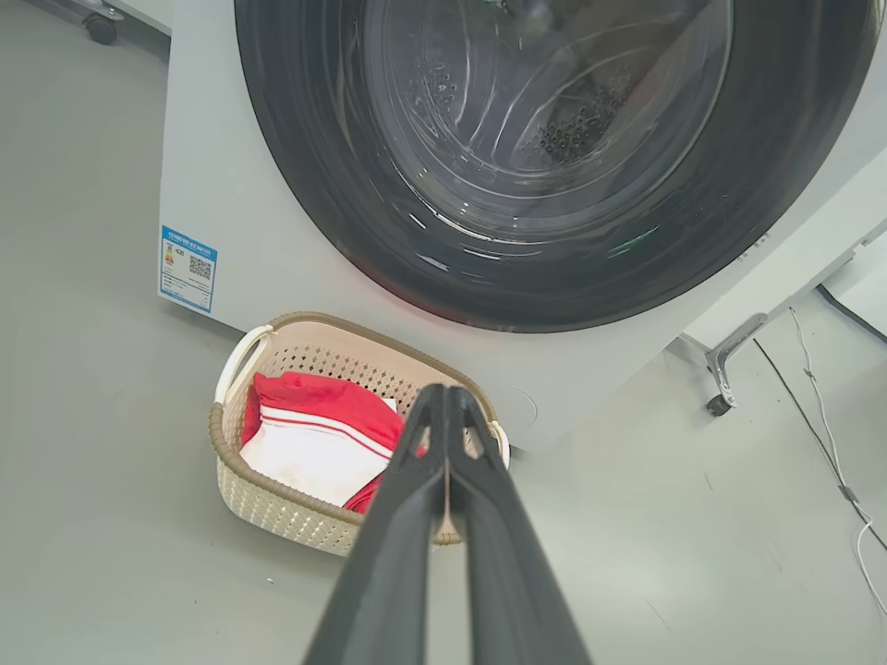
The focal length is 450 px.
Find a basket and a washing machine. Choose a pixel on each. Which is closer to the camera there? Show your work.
Basket: pixel (317, 344), depth ≈ 52.7 cm
Washing machine: pixel (477, 174), depth ≈ 45.6 cm
Compare the depths: 45.6 < 52.7
Answer: washing machine
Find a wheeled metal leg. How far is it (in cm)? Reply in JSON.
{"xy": [723, 403], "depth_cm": 113.2}
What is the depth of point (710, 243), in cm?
39.2
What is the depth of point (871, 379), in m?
2.266
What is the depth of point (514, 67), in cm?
39.6
